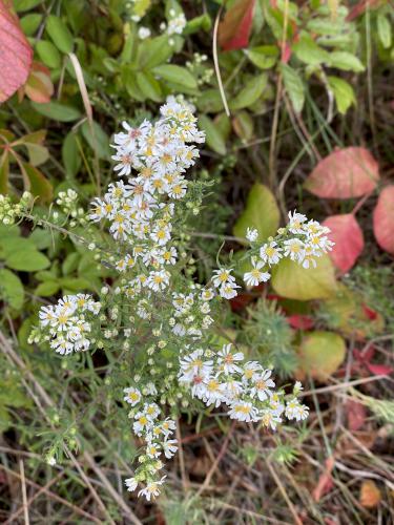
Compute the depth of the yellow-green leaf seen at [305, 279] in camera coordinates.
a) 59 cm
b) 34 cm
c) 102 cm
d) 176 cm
a
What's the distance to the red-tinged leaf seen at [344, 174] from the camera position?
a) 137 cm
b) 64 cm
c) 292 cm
b
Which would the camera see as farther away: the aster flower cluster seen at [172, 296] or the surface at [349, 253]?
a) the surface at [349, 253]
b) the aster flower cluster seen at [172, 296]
a
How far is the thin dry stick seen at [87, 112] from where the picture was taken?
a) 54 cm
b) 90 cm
a
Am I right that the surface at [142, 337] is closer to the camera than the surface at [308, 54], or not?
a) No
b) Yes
b
